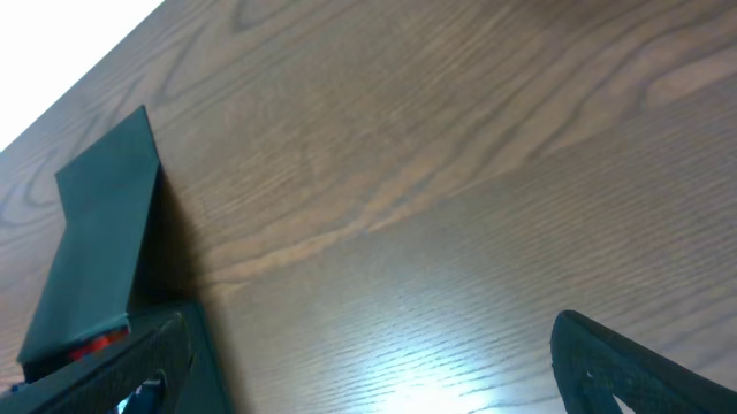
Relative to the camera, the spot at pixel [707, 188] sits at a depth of 23.5cm.
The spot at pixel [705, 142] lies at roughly 23.5cm from the camera.
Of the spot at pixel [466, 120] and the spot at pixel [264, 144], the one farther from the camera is the spot at pixel [264, 144].
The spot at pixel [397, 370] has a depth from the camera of 31.7cm.
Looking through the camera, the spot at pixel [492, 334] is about 28.7cm away.
